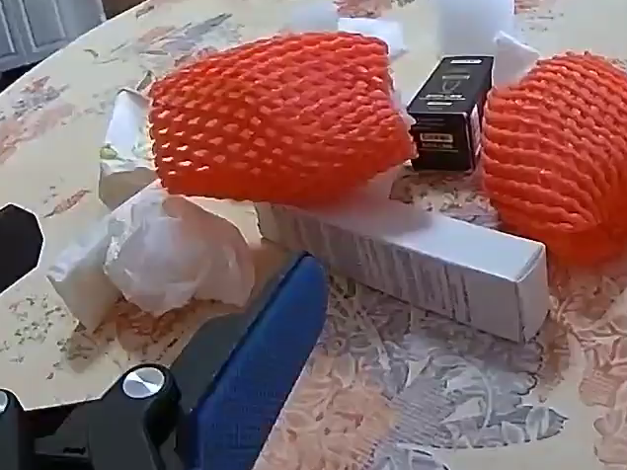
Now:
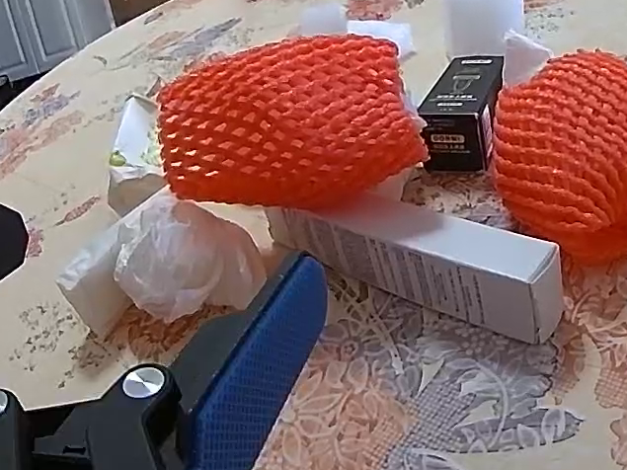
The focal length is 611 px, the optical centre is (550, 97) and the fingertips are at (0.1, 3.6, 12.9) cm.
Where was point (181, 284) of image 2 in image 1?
[170, 278]
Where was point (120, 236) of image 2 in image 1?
[111, 229]
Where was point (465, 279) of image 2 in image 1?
[452, 278]
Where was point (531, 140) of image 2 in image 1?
[519, 141]
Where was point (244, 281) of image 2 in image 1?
[233, 276]
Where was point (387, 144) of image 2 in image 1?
[376, 142]
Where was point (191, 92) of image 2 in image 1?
[182, 88]
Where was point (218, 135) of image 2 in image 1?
[209, 131]
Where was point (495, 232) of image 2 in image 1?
[482, 231]
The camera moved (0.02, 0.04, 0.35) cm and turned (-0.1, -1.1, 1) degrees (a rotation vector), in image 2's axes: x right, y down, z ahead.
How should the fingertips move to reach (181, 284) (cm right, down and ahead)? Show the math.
Match in image 1: (170, 278)
Lens distortion: too large to triangulate
Estimated depth ≈ 21.5 cm
Right of the camera ≈ -15.6 cm
Down from the camera ≈ 7.9 cm
Offset = (right, down, depth) - fingertips = (-15.6, 7.9, 21.5) - (0.1, 3.6, 12.9) = (-15.7, 4.3, 8.6) cm
Would closing now pinch that exact spot? no
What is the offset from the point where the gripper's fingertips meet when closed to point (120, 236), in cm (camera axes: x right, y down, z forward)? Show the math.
Match in image 1: (111, 229)
Lens distortion: too large to triangulate
Estimated depth ≈ 23.5 cm
Right of the camera ≈ -20.7 cm
Down from the camera ≈ 6.7 cm
Offset = (right, down, depth) - fingertips = (-20.7, 6.7, 23.5) - (0.1, 3.6, 12.9) = (-20.8, 3.1, 10.6) cm
Would closing now pinch that exact spot? no
